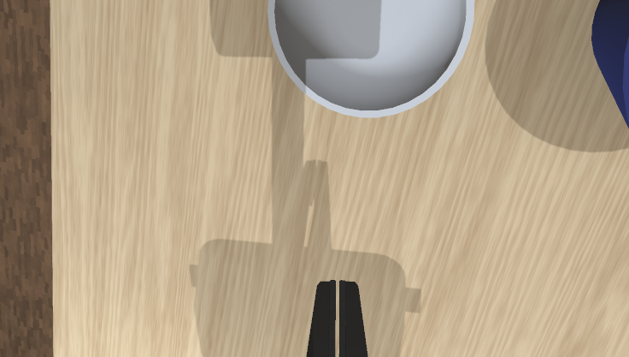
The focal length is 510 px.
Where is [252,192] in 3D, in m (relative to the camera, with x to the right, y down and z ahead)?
(-0.033, 0.007, 0.274)

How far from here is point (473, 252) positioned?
252mm

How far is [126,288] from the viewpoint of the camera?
320mm

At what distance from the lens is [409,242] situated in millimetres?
259

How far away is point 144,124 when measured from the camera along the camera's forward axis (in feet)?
0.91

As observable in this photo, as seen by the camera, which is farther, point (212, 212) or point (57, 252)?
point (57, 252)

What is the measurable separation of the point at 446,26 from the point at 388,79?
3.3cm

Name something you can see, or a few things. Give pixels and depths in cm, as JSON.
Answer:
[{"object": "bowl", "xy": [370, 34], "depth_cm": 22.7}]

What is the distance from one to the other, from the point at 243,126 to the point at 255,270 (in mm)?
83

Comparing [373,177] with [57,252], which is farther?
[57,252]

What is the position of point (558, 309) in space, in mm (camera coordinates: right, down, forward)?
(120, 64, 250)

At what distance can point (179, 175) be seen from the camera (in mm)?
283

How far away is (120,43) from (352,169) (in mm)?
135

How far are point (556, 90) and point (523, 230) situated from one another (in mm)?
67

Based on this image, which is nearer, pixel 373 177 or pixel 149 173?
pixel 373 177

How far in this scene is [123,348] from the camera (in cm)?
33.8

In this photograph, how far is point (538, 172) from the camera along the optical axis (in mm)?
231

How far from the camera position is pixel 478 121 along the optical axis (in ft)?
0.76
